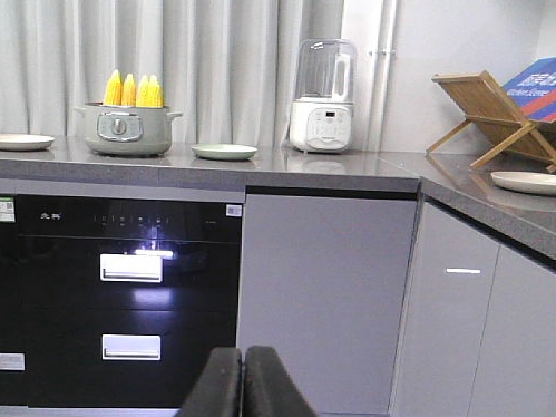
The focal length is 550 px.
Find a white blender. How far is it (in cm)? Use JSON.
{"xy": [323, 106], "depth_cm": 180.7}
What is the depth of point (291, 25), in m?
1.93
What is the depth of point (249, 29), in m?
1.94
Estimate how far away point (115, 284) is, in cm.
149.7
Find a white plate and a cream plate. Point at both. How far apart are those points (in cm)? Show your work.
White plate: pixel (3, 142), depth ≈ 149.5 cm
Cream plate: pixel (246, 151), depth ≈ 158.1 cm
Offset in the image plane ≈ 65.0 cm
Depth offset = 158.1 - 149.5 = 8.6 cm
Straight-line distance = √(offset in the image plane² + depth offset²) = √(65.0² + 8.6²) = 65.6 cm
